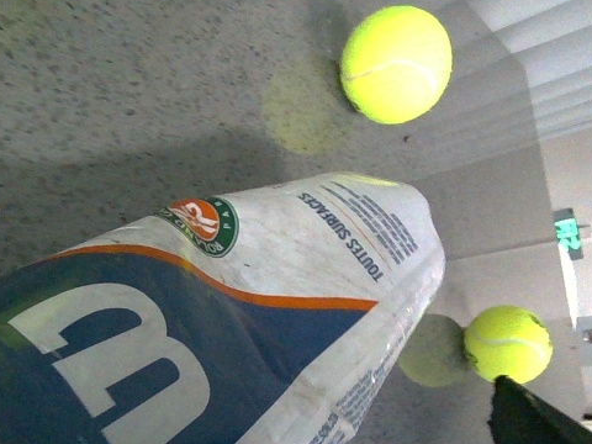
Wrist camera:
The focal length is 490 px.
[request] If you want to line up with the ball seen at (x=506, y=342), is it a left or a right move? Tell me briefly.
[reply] Hmm, right.
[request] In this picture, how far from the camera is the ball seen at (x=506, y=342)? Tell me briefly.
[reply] Looks like 38.6 cm.
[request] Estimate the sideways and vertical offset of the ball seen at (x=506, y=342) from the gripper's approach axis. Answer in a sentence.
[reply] Move the gripper 18.3 cm to the right and 15.6 cm down.
